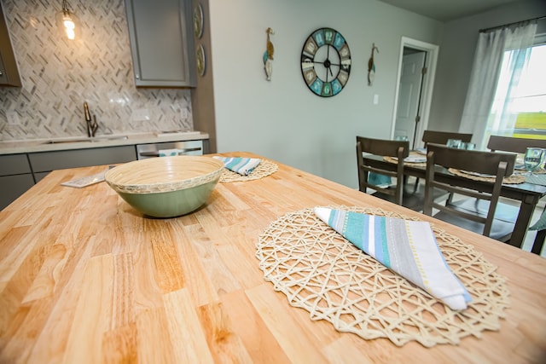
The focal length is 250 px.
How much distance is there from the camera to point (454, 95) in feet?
12.4

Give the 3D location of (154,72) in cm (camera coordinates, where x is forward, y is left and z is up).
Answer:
(239, 115, 107)

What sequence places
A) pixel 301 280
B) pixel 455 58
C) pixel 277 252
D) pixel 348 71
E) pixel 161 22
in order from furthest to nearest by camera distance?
pixel 455 58 > pixel 348 71 > pixel 161 22 > pixel 277 252 > pixel 301 280

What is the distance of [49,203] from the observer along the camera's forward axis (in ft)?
2.63

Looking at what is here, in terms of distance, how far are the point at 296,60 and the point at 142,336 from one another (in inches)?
108

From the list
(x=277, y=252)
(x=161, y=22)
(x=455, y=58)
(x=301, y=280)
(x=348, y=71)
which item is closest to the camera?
(x=301, y=280)

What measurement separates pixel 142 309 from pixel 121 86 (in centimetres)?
285

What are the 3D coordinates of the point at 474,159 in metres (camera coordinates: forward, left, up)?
(1.31, -1.08, 0.12)

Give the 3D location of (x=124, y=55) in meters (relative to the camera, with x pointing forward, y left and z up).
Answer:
(2.53, 1.53, 1.30)

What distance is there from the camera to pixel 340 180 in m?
3.43

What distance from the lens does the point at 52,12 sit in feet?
7.27

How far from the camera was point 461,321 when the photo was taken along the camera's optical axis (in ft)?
1.16

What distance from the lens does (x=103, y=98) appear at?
252 cm

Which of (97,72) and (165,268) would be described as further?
(97,72)

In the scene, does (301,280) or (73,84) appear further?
(73,84)

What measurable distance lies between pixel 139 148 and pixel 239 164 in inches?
57.9

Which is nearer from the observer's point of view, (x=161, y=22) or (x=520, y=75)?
(x=161, y=22)

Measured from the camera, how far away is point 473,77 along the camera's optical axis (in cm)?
339

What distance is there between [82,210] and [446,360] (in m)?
0.92

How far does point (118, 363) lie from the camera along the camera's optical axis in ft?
1.01

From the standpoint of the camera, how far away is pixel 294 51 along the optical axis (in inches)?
101

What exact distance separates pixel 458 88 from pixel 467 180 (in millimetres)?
3078

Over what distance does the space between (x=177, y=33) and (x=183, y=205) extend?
240cm
